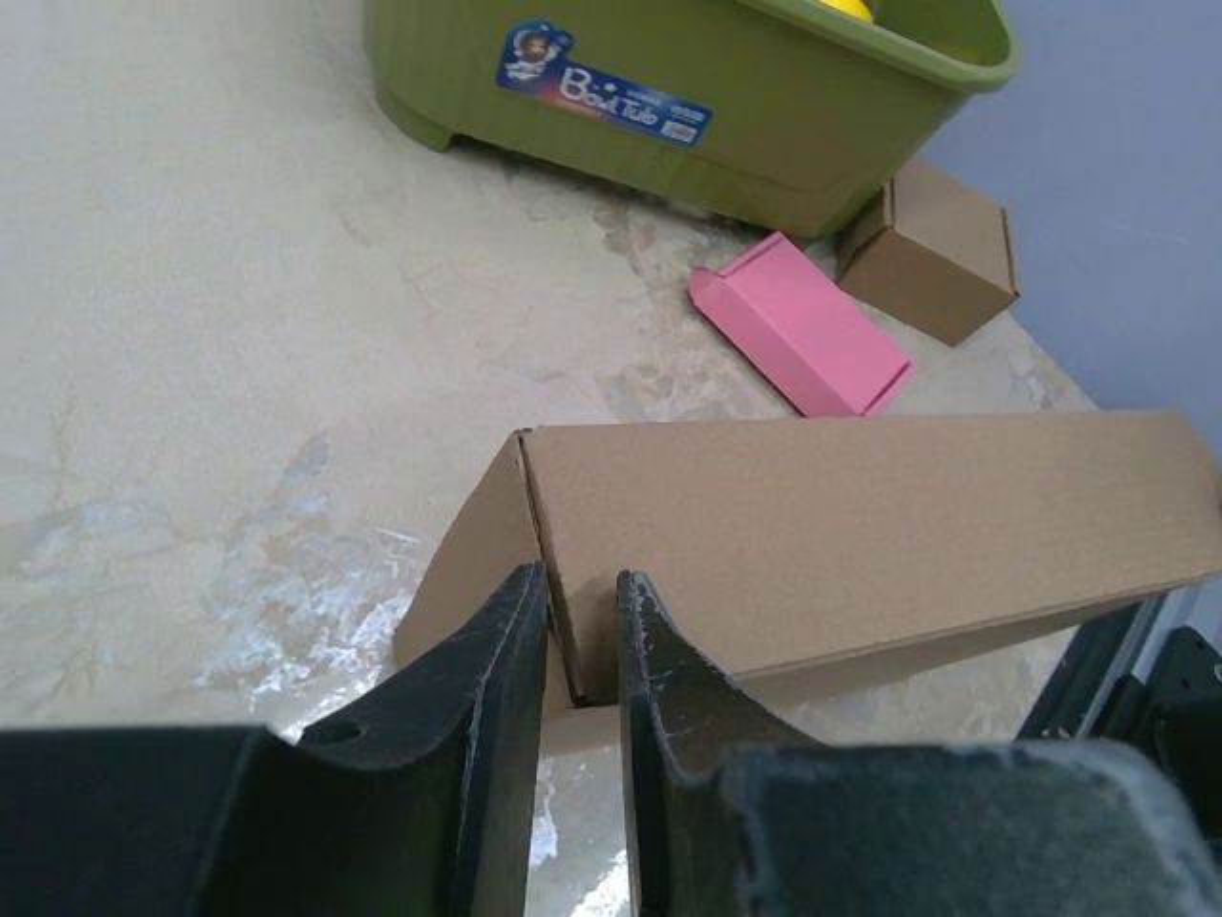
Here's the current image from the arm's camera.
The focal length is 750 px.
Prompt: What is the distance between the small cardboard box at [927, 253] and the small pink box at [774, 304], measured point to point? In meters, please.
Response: about 0.127 meters

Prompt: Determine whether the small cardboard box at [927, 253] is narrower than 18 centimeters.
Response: yep

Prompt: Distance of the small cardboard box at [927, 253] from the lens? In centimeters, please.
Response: about 50.1 centimeters

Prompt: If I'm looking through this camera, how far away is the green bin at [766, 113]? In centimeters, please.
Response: about 41.7 centimeters

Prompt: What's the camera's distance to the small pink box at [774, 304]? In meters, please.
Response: about 0.461 meters

